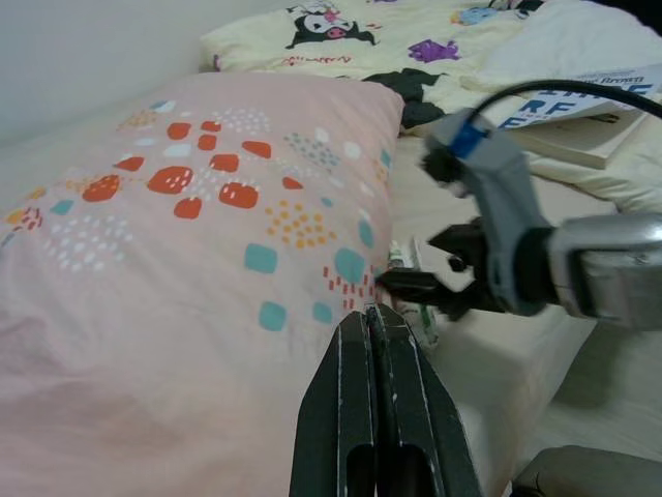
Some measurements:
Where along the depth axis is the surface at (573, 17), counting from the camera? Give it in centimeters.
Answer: Roughly 81 cm.
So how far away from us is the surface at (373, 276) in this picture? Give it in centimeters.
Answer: Approximately 35 cm.
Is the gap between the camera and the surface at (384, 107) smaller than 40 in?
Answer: yes
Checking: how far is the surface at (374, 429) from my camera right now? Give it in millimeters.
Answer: 70 mm from the camera.
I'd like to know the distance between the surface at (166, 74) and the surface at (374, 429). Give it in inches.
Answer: It comes to 40 in.
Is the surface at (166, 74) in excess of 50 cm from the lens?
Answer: yes
